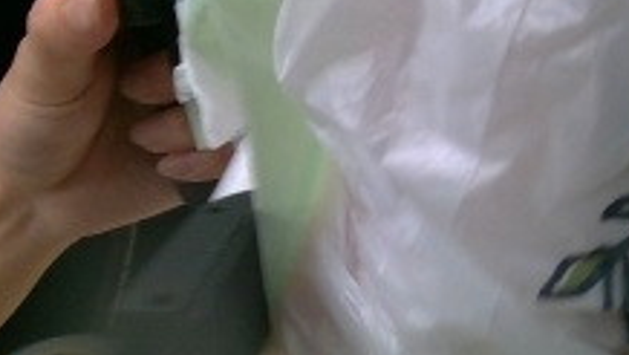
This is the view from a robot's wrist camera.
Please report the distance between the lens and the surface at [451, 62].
2.6 inches.
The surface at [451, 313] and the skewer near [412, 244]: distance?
I'd need a view that shows the skewer, and this one doesn't.
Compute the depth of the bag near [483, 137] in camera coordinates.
2.7 inches.
